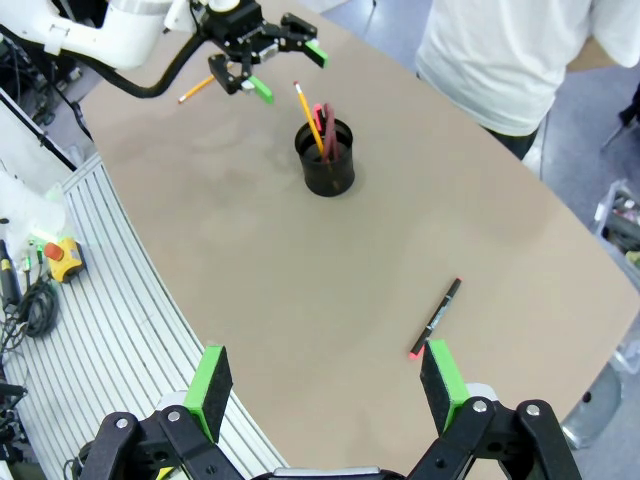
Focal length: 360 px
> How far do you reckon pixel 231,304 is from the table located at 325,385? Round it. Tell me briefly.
Close to 18 cm.
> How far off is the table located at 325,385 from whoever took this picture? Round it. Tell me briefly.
About 48 cm from the camera.
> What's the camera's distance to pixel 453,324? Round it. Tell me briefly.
Close to 49 cm.
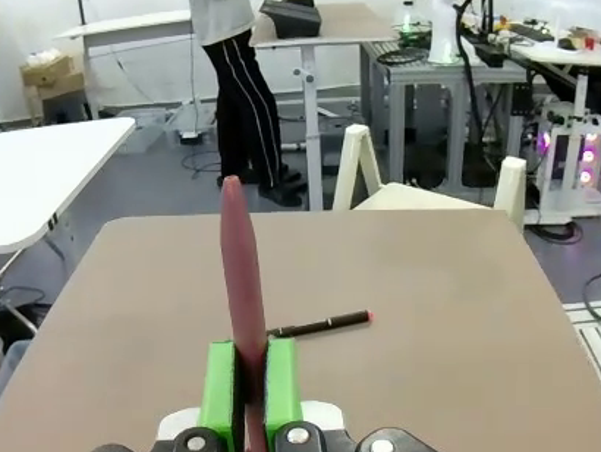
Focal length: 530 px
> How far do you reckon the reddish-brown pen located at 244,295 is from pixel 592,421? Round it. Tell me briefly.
Close to 43 cm.
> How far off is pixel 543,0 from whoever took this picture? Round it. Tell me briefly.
About 211 cm from the camera.
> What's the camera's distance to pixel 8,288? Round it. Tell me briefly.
Close to 218 cm.
